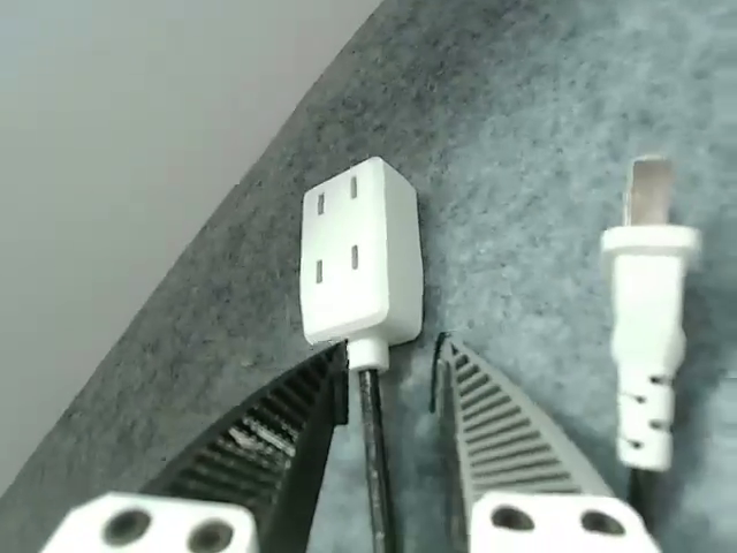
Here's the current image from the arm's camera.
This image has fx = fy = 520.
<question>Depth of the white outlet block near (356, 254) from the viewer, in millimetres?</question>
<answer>About 132 millimetres.</answer>
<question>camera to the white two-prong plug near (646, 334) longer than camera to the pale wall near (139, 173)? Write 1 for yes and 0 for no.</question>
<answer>0</answer>
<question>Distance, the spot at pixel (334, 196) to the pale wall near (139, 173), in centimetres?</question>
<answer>About 10.2 centimetres.</answer>
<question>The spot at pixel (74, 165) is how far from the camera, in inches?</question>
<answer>About 7.7 inches.</answer>
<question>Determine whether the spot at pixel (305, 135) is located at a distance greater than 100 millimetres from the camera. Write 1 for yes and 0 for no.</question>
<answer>1</answer>
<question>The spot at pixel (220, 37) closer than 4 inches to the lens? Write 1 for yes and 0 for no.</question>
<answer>0</answer>
